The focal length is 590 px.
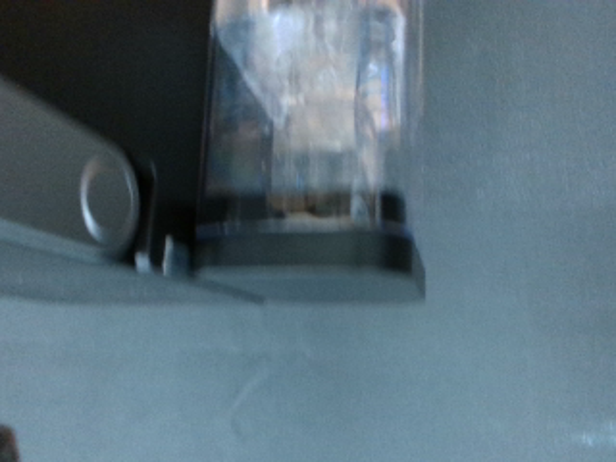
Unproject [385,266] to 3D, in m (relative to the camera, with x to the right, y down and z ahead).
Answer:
(0.021, 0.011, 0.183)

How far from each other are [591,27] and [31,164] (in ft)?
1.248

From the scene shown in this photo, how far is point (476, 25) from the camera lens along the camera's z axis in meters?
0.416

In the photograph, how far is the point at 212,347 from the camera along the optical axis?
0.401 m

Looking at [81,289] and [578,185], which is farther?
[578,185]

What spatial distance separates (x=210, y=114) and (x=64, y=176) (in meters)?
0.079

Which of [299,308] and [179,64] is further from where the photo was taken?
[299,308]

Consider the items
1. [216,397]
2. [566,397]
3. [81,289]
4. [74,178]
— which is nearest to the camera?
[74,178]

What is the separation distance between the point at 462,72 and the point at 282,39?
233 mm

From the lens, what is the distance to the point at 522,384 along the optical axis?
352 millimetres

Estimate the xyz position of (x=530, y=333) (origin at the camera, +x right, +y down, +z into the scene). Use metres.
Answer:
(0.128, 0.063, 0.357)

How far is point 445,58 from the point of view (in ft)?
1.365

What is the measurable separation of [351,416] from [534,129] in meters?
0.220

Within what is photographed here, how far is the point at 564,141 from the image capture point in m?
0.381

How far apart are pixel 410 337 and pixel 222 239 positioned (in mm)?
214

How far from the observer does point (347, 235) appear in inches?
7.20

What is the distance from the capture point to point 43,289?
0.243 metres

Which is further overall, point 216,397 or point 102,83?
point 216,397

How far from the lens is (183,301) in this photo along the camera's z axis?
296 mm

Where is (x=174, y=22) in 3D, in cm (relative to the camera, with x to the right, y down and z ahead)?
(-4.8, -6.9, 19.8)

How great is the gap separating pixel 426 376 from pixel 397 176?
211 mm

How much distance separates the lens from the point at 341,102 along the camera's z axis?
0.198m

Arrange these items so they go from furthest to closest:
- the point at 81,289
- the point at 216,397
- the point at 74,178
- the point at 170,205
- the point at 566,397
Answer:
the point at 216,397
the point at 566,397
the point at 81,289
the point at 170,205
the point at 74,178
